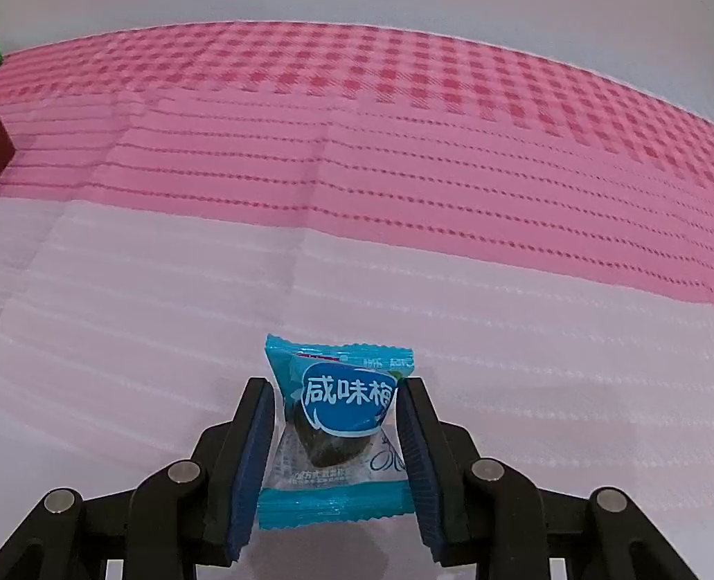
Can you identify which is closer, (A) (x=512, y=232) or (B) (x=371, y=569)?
(B) (x=371, y=569)

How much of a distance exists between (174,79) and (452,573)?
37.6 cm

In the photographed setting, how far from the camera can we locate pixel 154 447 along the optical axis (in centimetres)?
14.2

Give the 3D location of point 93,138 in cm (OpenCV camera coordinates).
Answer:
(-19.1, -11.1, 25.5)

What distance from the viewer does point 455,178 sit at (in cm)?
23.7

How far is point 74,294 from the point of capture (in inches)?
7.02

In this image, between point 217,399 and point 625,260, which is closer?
point 217,399

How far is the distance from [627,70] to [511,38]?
13.9 cm

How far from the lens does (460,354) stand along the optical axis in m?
0.173

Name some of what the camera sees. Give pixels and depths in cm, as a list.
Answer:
- pink tablecloth (406, 225): 21.4 cm
- blue plum candy (341, 419): 10.0 cm

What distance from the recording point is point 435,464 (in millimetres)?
81

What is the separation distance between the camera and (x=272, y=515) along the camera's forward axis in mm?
91

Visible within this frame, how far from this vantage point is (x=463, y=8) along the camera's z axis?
1.144ft

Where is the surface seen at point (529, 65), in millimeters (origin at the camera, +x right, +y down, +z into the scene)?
(171, -217, 350)

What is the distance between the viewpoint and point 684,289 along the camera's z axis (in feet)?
0.658

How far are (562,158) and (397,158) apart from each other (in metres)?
0.119

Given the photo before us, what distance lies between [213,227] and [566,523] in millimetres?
197

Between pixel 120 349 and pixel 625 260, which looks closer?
pixel 120 349
